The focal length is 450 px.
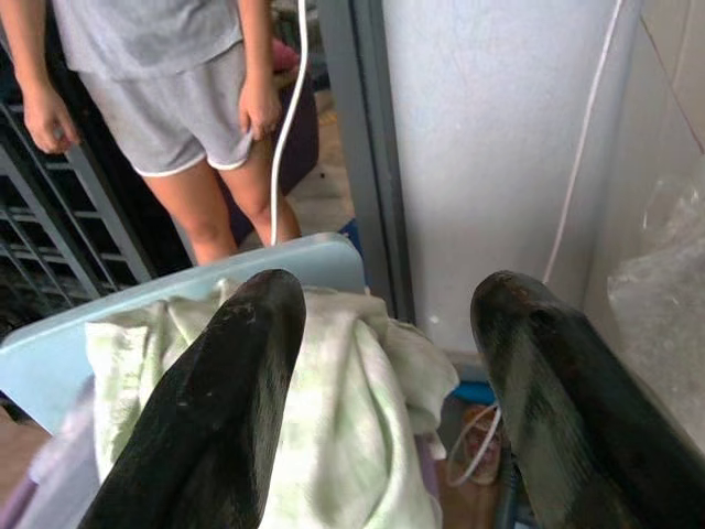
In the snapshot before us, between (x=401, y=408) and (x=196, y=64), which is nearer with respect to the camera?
(x=401, y=408)

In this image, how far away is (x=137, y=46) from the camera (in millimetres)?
748

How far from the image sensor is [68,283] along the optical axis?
4.365 ft

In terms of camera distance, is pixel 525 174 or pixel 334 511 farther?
pixel 525 174

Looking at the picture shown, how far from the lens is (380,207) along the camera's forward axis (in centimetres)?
81.2

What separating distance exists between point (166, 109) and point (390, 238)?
1.584ft

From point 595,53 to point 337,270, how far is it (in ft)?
1.539

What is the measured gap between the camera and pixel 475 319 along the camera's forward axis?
10.6 centimetres

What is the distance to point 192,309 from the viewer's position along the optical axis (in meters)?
0.300

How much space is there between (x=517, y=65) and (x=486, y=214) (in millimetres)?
254

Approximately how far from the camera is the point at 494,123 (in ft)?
2.331

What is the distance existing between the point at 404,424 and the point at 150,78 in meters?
0.799

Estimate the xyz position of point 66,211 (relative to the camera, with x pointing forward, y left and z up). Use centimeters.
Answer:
(115.4, 75.5, 12.5)

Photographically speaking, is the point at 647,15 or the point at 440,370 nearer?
the point at 440,370

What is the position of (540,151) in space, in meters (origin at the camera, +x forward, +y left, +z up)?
(0.709, -0.291, 0.171)

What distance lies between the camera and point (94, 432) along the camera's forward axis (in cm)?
27.1

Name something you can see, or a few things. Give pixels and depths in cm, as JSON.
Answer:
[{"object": "pale green cloth", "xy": [342, 419], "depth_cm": 23.0}]

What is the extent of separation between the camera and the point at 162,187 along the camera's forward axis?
93.8 centimetres
